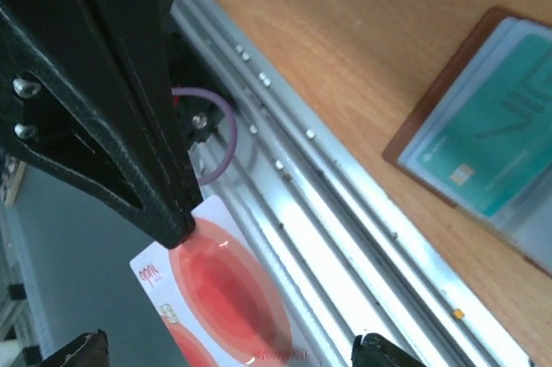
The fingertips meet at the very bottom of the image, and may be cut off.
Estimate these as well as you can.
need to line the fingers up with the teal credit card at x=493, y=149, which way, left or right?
right
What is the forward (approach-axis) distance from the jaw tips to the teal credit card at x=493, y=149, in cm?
13.7 cm
